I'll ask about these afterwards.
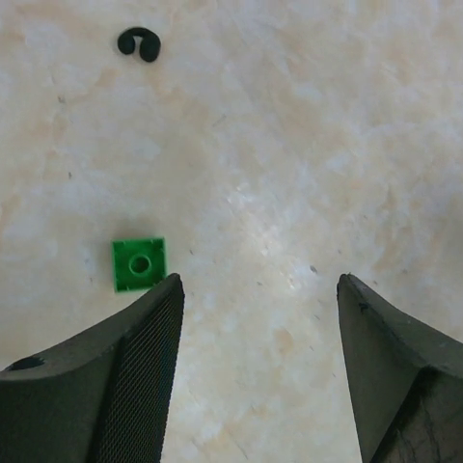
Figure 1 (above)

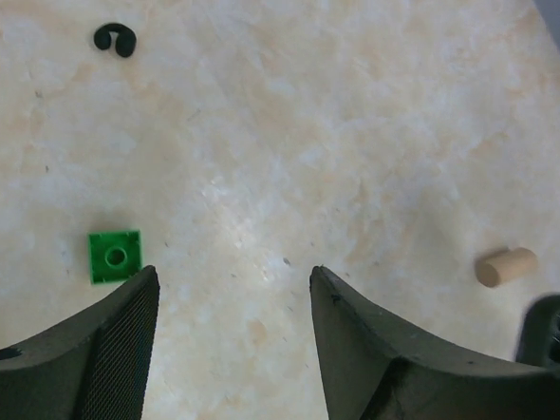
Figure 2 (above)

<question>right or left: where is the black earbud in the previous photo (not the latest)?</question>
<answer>left</answer>
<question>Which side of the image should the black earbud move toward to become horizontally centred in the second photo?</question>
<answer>right</answer>
